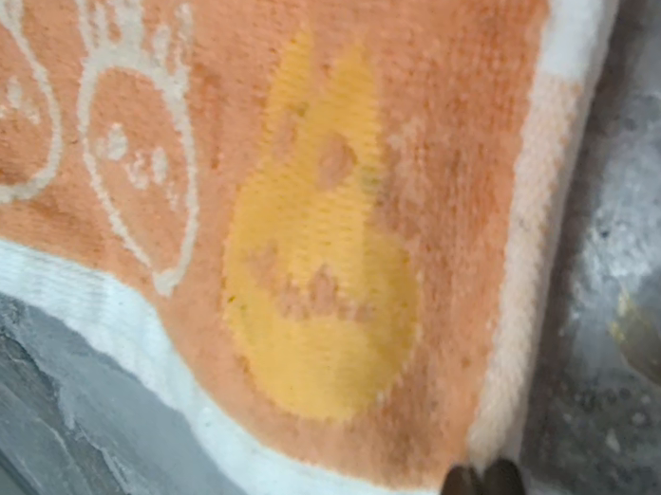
Question: 5 centimeters: is the spot at (406, 405) farther than that from the camera? Reply YES or NO.
Answer: YES

Question: What depth would a depth sensor at the camera report for the spot at (322, 157)? Round it.
Answer: 10 centimeters

Question: In this image, is the spot at (224, 374) over 7 centimeters away from the camera? Reply YES or NO.
Answer: YES

Question: At what distance from the camera does the spot at (391, 17) appear? Round it.
Answer: 9 centimeters

